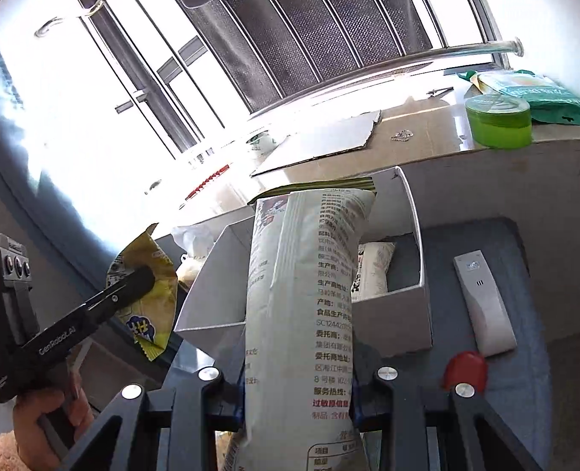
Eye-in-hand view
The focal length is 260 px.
1. Need the closer of the spot at pixel [279, 159] and the spot at pixel [244, 263] to the camera.
(A) the spot at pixel [279, 159] (B) the spot at pixel [244, 263]
(B) the spot at pixel [244, 263]
2. 470 mm — is the spot at pixel [169, 52] closer than that to the camera?
(A) No (B) Yes
(A) No
3. Of the spot at pixel [245, 279] and the spot at pixel [197, 134], which one is farther from the camera?
(A) the spot at pixel [245, 279] (B) the spot at pixel [197, 134]
(B) the spot at pixel [197, 134]
4. Tell me which of the spot at pixel [113, 378] and the spot at pixel [84, 265] is more distant from the lens.
(A) the spot at pixel [113, 378] (B) the spot at pixel [84, 265]
(A) the spot at pixel [113, 378]
5. how far is it the spot at pixel [197, 134] to the spot at pixel [245, 279]
(A) 1973 mm (B) 707 mm (C) 1181 mm
(B) 707 mm
6. Can you measure the spot at pixel [84, 265] to the spot at pixel [113, 378]?
(A) 1336 mm (B) 582 mm (C) 2026 mm (D) 882 mm
(B) 582 mm
